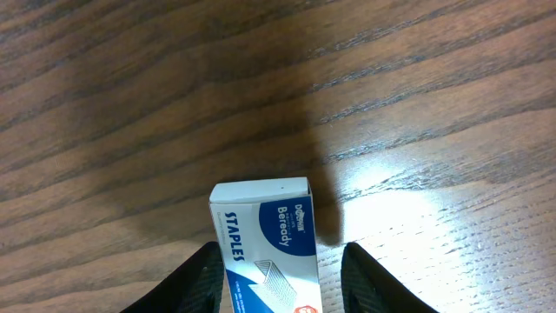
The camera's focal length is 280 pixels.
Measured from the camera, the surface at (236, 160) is 93mm away.
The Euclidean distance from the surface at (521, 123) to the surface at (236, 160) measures 91mm.
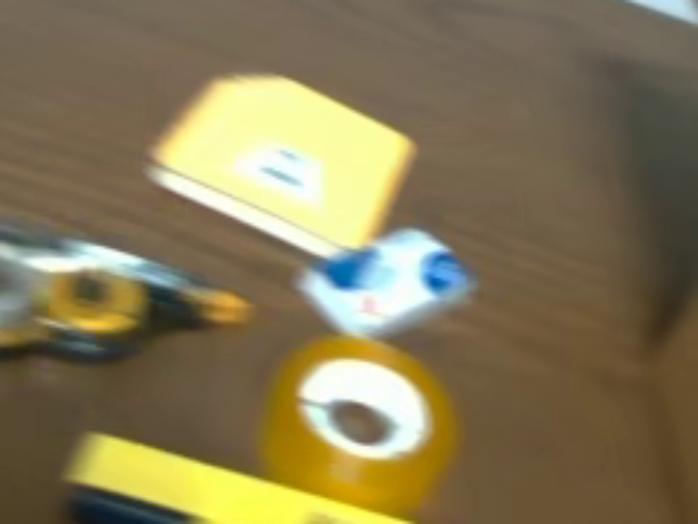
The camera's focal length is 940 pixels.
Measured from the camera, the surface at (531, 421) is 317mm away.
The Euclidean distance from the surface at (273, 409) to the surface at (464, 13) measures 319mm.
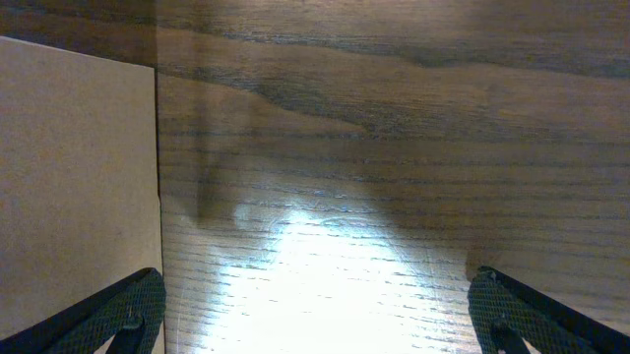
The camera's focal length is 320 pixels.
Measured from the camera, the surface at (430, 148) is 96mm away.
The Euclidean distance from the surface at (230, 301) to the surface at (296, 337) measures 28mm.
